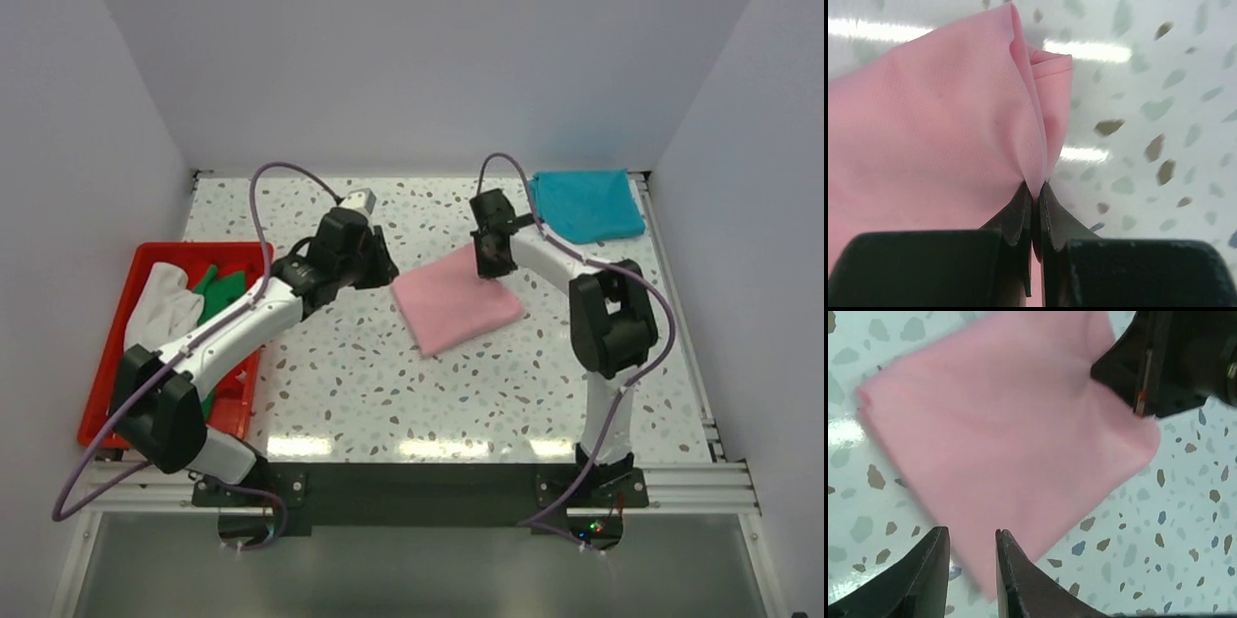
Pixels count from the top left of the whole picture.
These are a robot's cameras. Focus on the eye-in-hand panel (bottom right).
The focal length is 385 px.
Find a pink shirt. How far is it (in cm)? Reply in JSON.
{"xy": [997, 419], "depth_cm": 32.9}
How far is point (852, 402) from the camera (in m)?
0.294
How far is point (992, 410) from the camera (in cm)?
32.8
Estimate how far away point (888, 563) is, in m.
0.304
